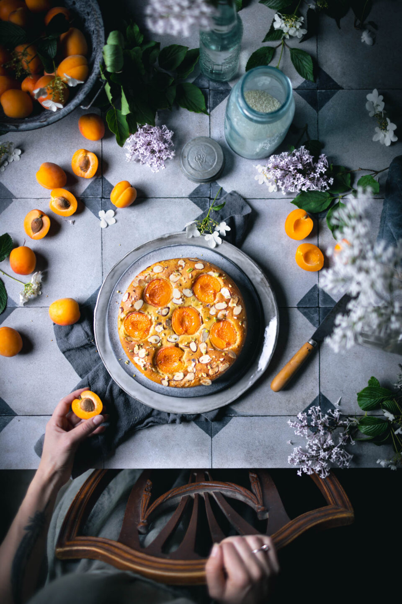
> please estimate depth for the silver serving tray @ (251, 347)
78.7 cm
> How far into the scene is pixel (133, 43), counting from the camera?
76.8 cm
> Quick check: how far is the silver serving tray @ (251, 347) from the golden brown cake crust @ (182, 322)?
13.2 cm
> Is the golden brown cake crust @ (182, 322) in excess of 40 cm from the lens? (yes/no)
yes
